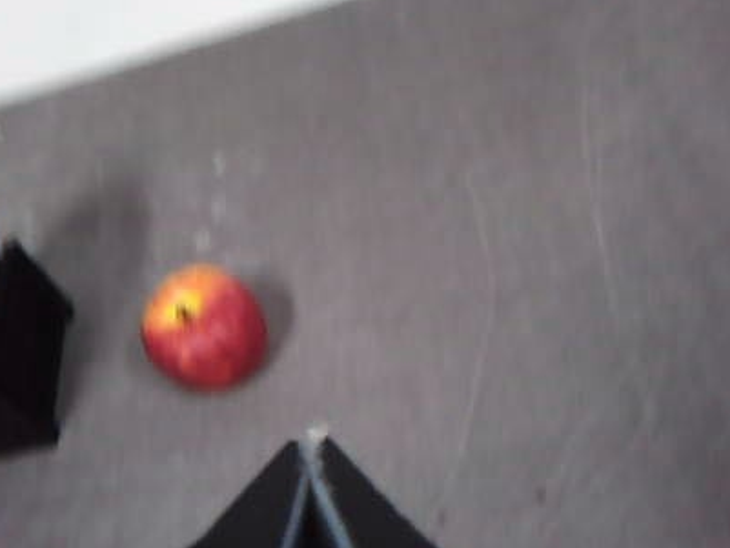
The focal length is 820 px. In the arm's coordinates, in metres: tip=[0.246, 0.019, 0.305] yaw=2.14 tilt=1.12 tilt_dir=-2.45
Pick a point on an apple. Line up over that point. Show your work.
Apple: at (202, 326)
Where the gripper would land: below the image
Offset right in the image: about -0.123 m
Offset up in the image: about 0.242 m
Image right, in the arm's axes = (cos(yaw), sin(yaw)) = (cos(2.14), sin(2.14)) = (-0.539, 0.842)
Image up, in the arm's axes = (-sin(yaw), cos(yaw)) = (-0.842, -0.539)
Move = offset right * image right + offset up * image up = -0.123 * (-0.539, 0.842) + 0.242 * (-0.842, -0.539) = (-0.137, -0.234) m
Target = tip + move = (0.246, 0.019) + (-0.137, -0.234) = (0.109, -0.215) m
Length of the move = sqrt((-0.137)^2 + (-0.234)^2) = 0.271 m
Lined up before moving (within 0.02 m)? 0.271 >= 0.02, so no
